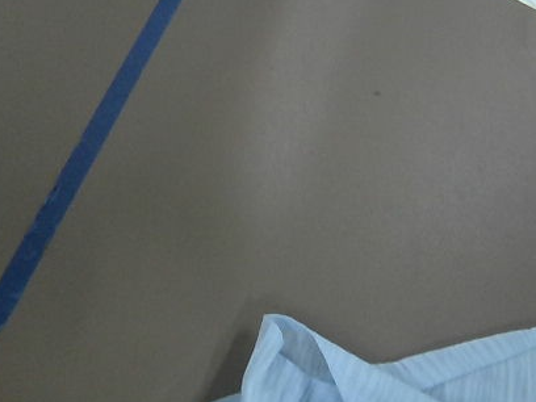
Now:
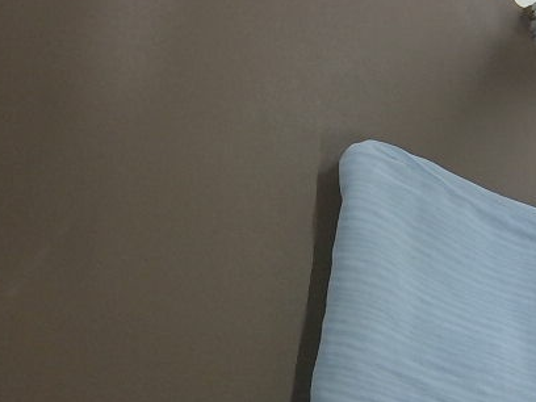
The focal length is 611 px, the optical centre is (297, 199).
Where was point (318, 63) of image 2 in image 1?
[483, 171]
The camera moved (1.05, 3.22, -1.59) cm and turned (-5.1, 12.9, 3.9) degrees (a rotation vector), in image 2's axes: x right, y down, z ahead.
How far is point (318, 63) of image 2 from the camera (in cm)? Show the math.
Match in image 1: (483, 171)
Lens distortion: small
Without the rotation = (483, 171) rotated by (5.1, -12.9, -3.9) degrees = (337, 111)
Shift in y = 111 - 63 = 48 px
Pixels from centre = 111 - 199 = -88 px
Depth = (focal length * move down - pixels from centre * move ahead) / shift = (611 * 3.22 - (-88) * (-1.59)) / 48 = (1967.42 - 139.92) / 48 = 1827.5 / 48 = 38.1 cm
